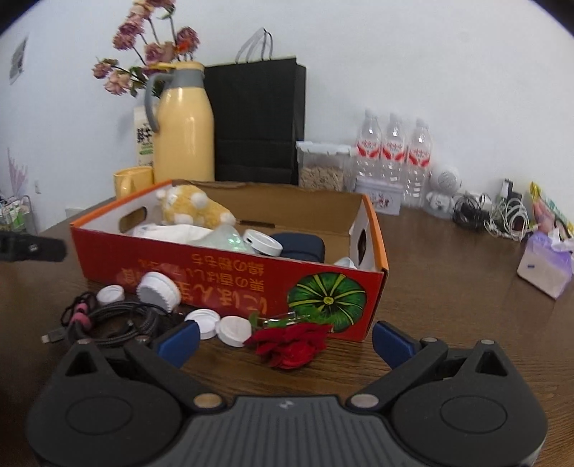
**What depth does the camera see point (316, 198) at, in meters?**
About 0.391 m.

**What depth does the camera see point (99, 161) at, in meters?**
About 0.847 m.

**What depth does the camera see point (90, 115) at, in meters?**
About 0.760 m.

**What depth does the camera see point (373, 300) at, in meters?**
About 0.189 m.

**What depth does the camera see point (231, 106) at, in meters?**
About 0.554 m.

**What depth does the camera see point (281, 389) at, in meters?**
About 0.171 m.

